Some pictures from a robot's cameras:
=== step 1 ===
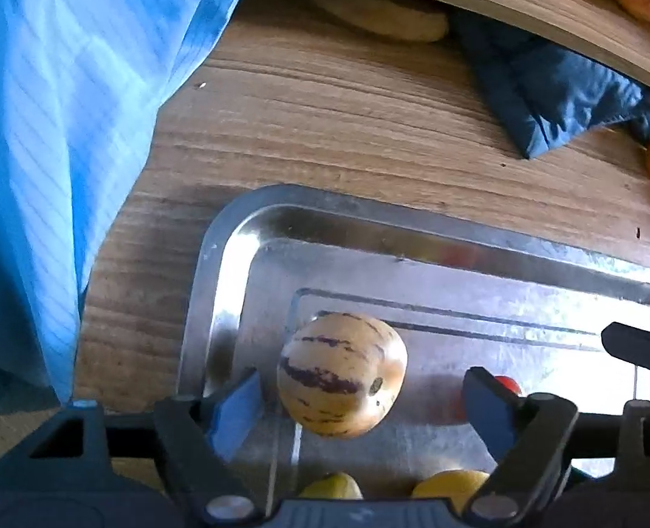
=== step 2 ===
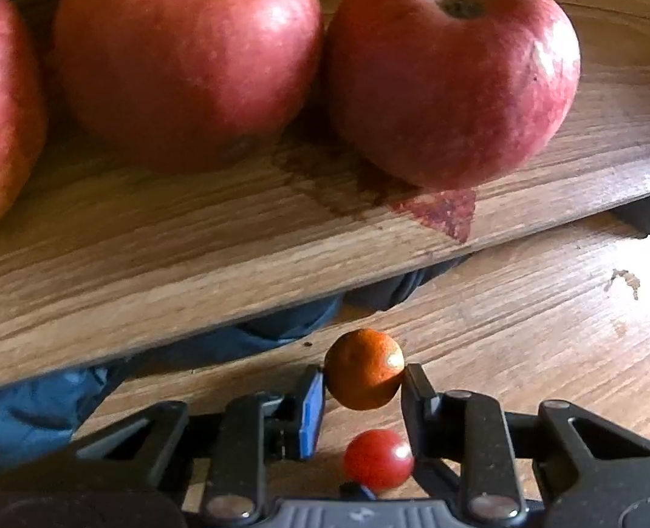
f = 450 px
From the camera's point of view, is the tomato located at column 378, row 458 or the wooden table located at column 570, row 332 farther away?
The wooden table
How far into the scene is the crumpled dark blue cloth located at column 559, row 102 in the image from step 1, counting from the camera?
222 mm
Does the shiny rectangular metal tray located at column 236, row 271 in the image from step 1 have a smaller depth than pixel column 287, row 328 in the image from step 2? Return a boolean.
False
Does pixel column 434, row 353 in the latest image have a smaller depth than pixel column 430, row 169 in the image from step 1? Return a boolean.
True
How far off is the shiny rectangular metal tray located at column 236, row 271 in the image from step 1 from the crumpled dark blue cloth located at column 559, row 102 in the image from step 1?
199 mm
